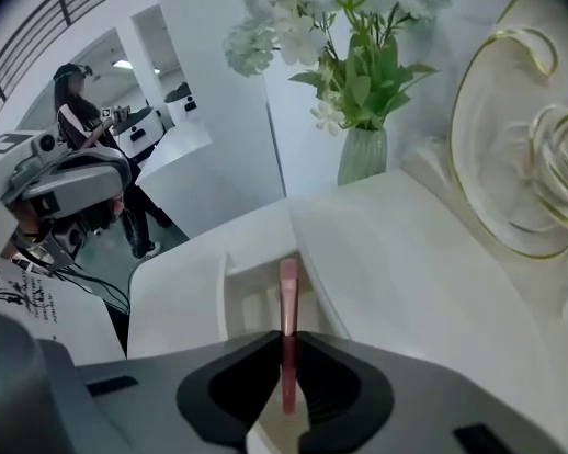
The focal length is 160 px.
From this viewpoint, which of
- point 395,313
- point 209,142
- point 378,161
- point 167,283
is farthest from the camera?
point 209,142

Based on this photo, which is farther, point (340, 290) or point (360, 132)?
point (360, 132)

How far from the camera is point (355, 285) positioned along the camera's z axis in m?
0.087

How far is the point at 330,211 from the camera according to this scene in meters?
0.128

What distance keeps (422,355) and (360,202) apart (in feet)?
0.375

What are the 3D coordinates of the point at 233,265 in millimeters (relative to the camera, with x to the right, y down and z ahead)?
(-46, 34, 141)

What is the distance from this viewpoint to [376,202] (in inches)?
4.99

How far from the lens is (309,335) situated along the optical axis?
0.090m

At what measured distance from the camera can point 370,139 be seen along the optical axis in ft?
0.467

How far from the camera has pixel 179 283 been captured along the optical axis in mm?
212

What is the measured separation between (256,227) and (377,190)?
0.584 feet

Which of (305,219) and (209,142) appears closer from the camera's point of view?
(305,219)

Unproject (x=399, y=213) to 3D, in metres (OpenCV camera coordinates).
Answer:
(0.091, -0.013, 0.116)

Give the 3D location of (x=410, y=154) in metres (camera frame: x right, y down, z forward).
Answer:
(0.117, -0.072, 0.128)

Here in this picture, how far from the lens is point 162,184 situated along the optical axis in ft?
2.056

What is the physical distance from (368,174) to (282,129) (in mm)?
512

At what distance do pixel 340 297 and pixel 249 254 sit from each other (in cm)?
16.2

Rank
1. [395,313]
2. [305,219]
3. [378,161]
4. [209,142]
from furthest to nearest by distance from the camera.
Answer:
[209,142]
[378,161]
[305,219]
[395,313]

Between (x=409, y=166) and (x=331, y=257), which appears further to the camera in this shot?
(x=409, y=166)

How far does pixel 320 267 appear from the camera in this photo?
0.099 metres

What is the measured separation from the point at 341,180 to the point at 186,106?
80.51 inches

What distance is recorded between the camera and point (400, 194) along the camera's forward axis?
5.06 inches

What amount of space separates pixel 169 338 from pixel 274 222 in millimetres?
222
